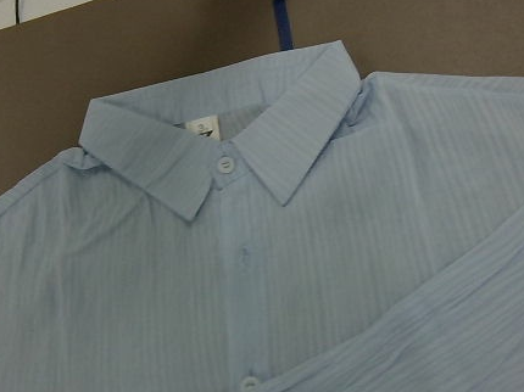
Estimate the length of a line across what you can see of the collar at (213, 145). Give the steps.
Physical size: about 17.7 cm
Opposite edges: (115, 171), (346, 111)
Apparent size = sqrt((346 - 115)^2 + (171 - 111)^2) = 239 px
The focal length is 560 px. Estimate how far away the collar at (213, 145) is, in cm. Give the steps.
Depth = focal length * physical size / apparent size = 560 * 17.7 / 239 = 41.5 cm
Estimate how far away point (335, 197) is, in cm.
37.6
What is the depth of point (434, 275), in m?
0.342
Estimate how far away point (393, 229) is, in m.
0.360
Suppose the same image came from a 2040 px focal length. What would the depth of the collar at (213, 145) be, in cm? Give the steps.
Depth = focal length * physical size / apparent size = 2040 * 17.7 / 239 = 151.1 cm
